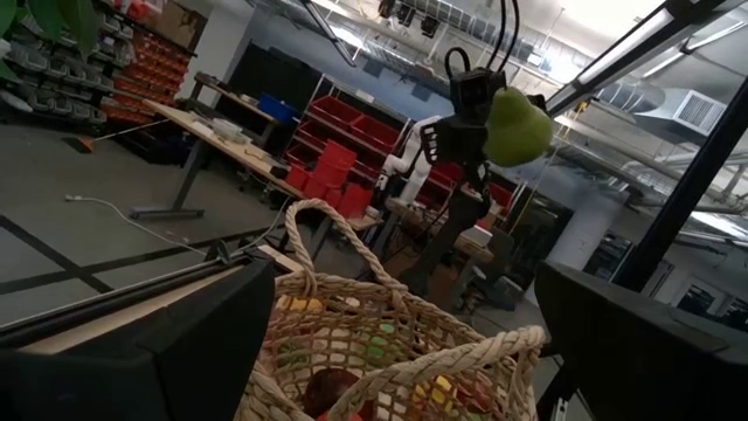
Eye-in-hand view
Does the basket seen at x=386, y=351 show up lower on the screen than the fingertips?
yes
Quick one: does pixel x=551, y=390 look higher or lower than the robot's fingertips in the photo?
lower
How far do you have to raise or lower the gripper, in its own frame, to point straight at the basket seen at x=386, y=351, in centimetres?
24.6 centimetres down
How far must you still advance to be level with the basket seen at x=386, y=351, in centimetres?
26.5 centimetres
